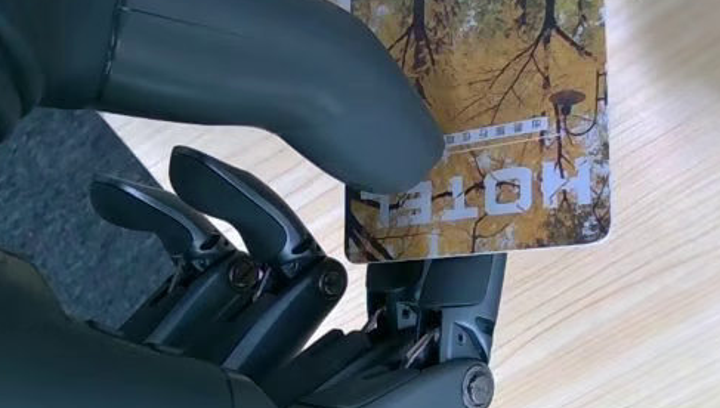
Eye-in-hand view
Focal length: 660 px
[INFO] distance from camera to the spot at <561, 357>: 29.7 centimeters.
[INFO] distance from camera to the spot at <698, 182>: 27.1 centimeters.
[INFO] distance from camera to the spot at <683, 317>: 29.1 centimeters.
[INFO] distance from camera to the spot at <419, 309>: 13.3 centimeters.
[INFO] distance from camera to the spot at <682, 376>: 30.0 centimeters.
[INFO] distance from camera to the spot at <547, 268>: 28.2 centimeters.
